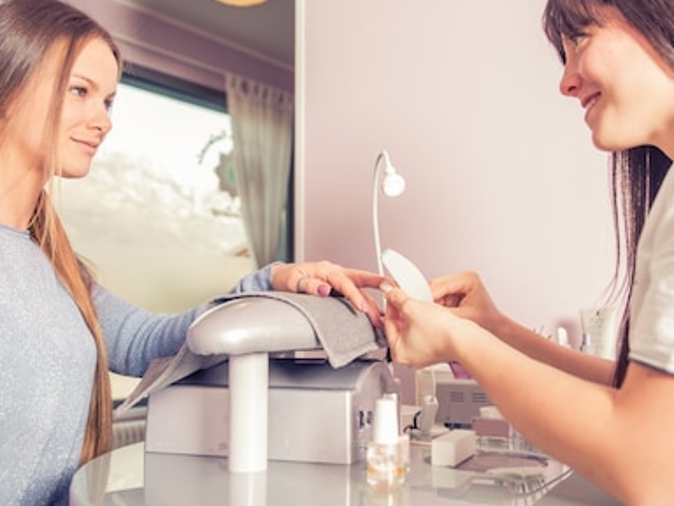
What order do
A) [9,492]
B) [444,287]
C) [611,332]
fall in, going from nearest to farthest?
[9,492] → [444,287] → [611,332]

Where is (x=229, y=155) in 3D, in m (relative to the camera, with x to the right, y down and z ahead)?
(-0.58, -0.52, 4.27)

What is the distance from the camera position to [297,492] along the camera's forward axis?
814 millimetres

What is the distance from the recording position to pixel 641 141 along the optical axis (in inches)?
36.5

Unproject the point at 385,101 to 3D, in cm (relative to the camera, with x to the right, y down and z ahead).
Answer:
(12, -38, 199)

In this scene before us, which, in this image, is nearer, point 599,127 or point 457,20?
point 599,127

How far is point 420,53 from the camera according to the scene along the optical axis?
194 cm

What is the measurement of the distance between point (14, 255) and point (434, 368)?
823 millimetres

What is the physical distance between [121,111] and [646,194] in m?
3.08

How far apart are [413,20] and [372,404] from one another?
1209mm

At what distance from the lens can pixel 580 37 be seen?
96cm

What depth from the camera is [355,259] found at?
2049mm

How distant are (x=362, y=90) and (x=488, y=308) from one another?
0.95 m

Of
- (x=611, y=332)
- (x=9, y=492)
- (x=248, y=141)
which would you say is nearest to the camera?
(x=9, y=492)

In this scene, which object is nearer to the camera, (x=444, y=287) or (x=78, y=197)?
(x=444, y=287)

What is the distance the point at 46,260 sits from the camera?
1.22 meters

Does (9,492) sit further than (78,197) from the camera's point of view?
No

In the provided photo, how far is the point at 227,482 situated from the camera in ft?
2.82

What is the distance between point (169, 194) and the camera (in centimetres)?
388

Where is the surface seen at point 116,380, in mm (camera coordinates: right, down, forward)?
(-980, 566, 3564)

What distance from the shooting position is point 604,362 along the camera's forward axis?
3.75 ft

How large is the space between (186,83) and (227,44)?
383 mm

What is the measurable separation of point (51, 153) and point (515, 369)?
800mm
